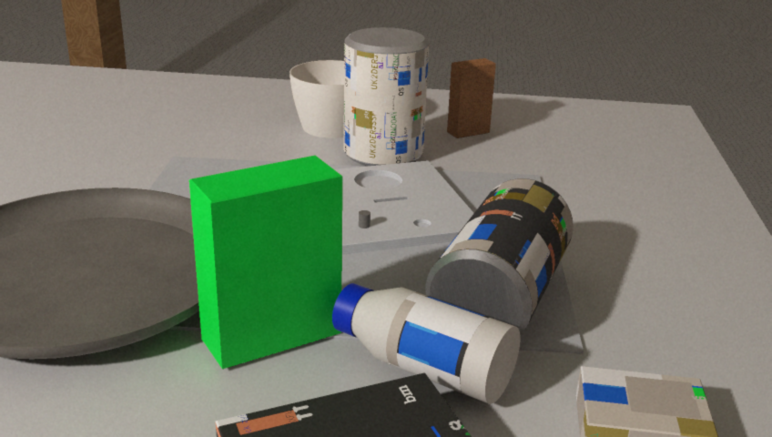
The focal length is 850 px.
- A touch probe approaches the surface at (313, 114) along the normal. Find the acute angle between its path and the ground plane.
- 14 deg
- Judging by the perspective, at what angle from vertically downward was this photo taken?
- 63 deg
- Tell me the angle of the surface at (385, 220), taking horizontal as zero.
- 0 deg
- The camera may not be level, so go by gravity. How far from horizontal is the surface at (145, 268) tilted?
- 0 deg
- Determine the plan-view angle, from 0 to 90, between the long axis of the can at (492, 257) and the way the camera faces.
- 22 deg
